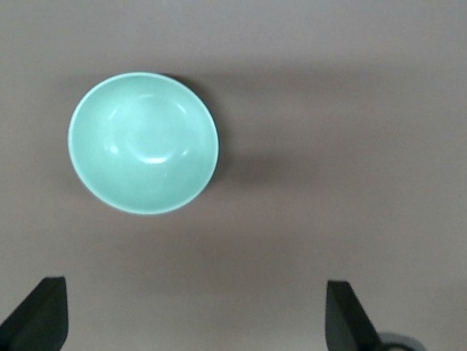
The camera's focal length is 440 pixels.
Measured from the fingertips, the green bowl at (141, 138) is 11.6 inches away.
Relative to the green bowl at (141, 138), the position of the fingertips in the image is lower.
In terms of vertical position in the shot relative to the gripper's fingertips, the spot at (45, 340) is further down.
